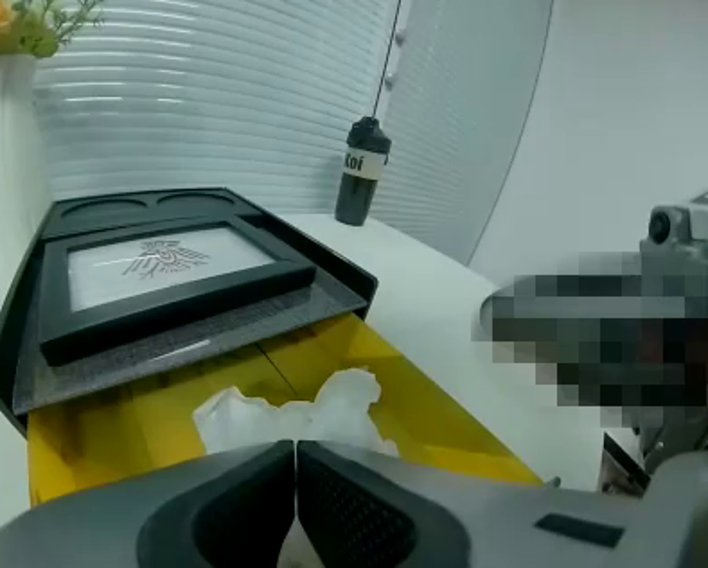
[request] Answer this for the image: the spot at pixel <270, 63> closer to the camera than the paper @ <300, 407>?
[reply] No.
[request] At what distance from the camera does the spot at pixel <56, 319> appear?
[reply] About 7.0cm from the camera.
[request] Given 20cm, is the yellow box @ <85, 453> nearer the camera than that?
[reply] Yes.
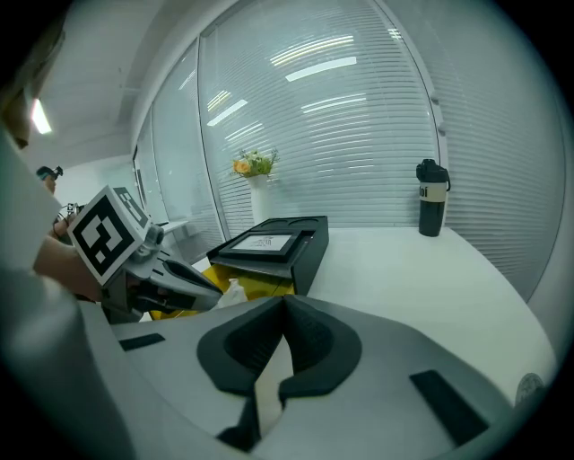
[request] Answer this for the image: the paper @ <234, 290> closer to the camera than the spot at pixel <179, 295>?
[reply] No.
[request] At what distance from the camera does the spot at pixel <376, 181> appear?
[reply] About 40.3cm from the camera.
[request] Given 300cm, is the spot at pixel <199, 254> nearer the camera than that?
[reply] Yes.
